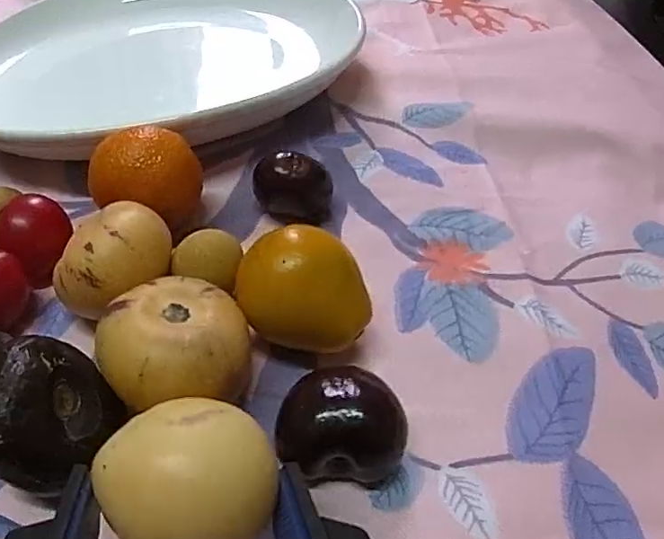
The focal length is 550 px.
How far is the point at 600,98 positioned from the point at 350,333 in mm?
257

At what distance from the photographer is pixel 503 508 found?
141 millimetres

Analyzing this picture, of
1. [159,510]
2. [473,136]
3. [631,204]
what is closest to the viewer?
[159,510]

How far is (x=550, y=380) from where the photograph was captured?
0.17m

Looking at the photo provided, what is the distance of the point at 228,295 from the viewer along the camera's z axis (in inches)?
6.26

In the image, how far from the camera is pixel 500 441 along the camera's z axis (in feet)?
0.51

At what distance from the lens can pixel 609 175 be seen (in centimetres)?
25.7

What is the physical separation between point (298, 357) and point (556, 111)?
0.22 meters

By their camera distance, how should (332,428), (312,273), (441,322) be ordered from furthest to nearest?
1. (441,322)
2. (312,273)
3. (332,428)

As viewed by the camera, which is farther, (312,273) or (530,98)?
(530,98)

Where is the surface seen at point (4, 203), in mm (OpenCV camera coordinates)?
(-132, -31, 197)

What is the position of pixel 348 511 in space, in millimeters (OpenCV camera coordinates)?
(7, 65, 141)

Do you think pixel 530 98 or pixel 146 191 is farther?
pixel 530 98

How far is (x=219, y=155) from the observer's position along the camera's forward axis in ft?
0.83

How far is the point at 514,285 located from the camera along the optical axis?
20.2cm

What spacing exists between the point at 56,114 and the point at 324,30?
0.17 meters

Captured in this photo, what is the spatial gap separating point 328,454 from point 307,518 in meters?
0.04

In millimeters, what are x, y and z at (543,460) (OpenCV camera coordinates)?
(66, 54, 152)

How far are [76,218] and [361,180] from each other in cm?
12.6

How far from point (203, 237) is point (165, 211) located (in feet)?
0.09

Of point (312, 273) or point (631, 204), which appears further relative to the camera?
point (631, 204)

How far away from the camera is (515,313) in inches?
7.56

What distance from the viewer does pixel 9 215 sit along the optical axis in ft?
0.61
